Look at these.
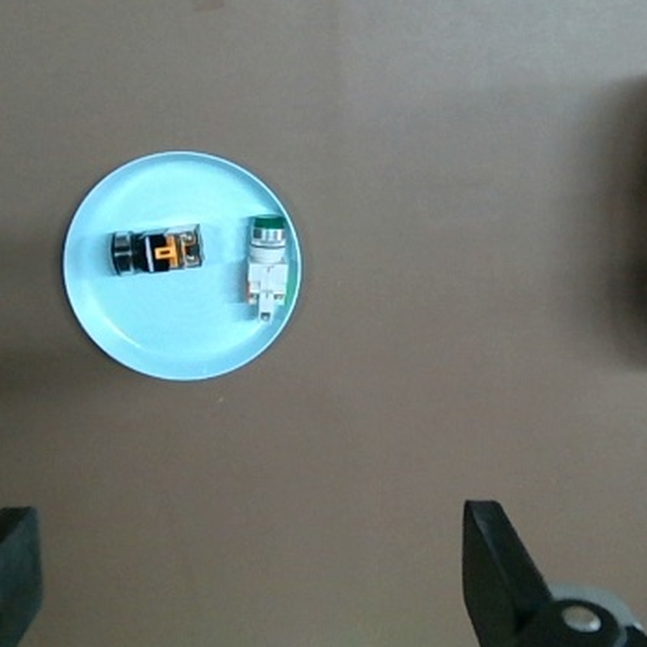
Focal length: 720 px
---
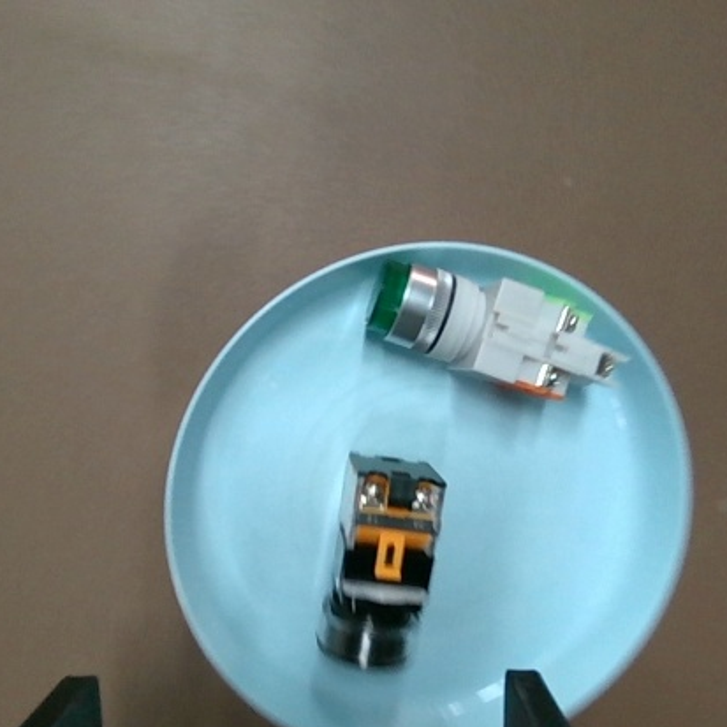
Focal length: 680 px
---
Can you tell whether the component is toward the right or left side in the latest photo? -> Right
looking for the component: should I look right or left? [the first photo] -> Left
